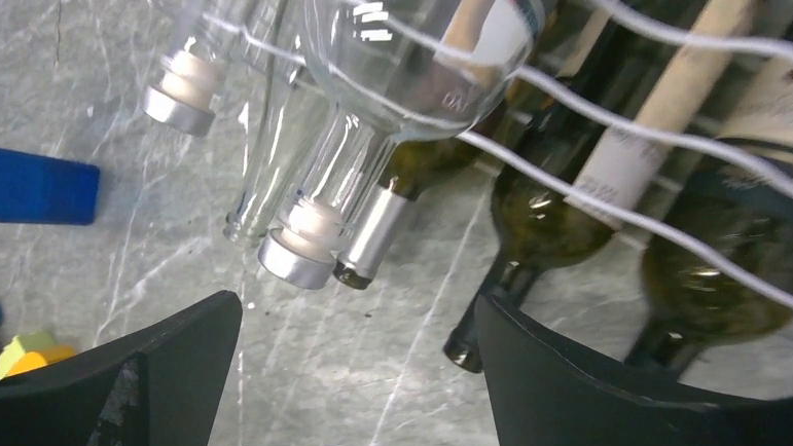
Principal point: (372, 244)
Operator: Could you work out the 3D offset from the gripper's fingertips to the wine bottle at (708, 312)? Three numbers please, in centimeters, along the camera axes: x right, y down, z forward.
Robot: 18.0, 1.7, 7.9
